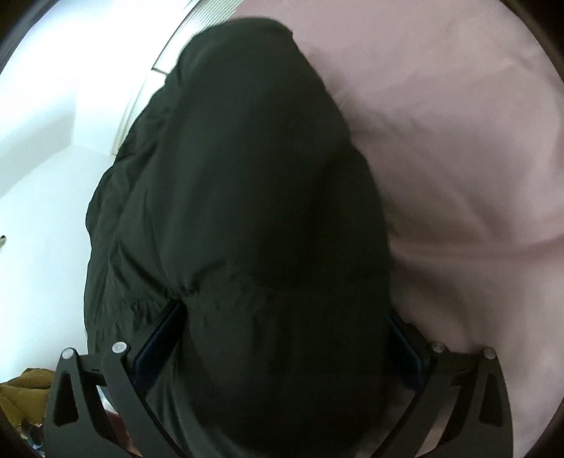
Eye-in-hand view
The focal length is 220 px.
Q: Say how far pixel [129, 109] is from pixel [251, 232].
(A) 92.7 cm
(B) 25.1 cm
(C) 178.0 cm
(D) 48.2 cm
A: C
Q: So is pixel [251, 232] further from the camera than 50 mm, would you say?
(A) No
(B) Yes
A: B
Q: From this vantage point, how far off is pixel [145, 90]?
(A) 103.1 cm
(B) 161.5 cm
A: A
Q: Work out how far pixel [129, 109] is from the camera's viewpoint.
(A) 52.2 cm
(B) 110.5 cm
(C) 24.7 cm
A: B
